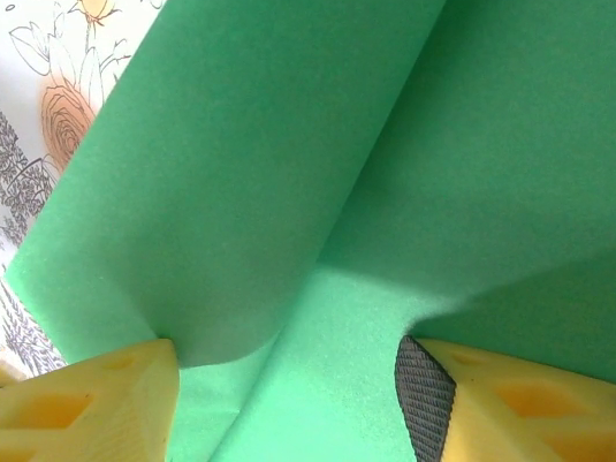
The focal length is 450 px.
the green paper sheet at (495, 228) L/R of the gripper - Right
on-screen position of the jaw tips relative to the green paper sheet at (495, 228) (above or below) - Below
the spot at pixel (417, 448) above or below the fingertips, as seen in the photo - Below
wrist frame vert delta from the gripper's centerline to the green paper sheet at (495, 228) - 34 millimetres up
